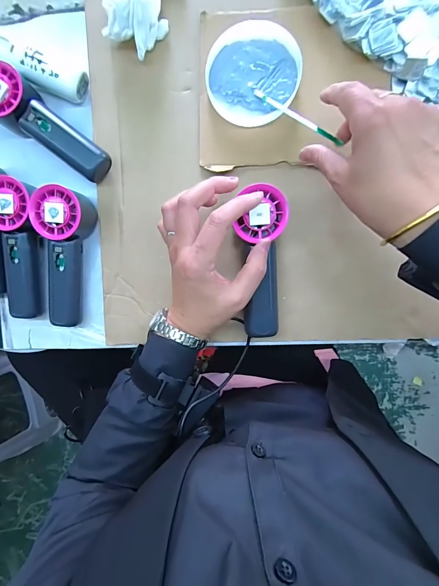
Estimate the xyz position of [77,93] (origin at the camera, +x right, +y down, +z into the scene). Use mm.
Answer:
(-164, -228, 355)

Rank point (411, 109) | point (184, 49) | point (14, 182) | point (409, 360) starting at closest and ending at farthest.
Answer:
point (411, 109)
point (14, 182)
point (184, 49)
point (409, 360)

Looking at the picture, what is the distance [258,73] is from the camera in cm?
35.4

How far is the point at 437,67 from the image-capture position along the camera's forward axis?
33.3 cm

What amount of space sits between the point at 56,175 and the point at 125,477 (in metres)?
0.348

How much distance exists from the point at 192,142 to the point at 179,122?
0.094 feet

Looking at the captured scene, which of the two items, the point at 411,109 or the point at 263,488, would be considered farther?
the point at 411,109

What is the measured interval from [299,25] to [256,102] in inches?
3.58

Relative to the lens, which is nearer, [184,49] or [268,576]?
[268,576]

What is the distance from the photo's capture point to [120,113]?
372mm

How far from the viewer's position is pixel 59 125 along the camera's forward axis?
34.0 cm

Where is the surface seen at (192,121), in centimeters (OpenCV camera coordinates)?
(-3.2, -19.8, 36.6)

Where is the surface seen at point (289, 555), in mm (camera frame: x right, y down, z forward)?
(38, 143, 165)

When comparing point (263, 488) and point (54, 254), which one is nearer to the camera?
point (263, 488)

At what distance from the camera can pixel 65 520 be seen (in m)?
0.256

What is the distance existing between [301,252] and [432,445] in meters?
1.105

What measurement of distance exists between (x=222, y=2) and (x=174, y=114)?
0.129m

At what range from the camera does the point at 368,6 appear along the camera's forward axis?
1.107 ft

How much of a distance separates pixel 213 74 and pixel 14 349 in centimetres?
41.2

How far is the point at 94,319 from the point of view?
15.07 inches

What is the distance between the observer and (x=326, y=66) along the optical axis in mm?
358

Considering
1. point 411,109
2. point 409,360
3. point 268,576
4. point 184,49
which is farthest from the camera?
point 409,360

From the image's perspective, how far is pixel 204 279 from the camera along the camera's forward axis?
0.284m
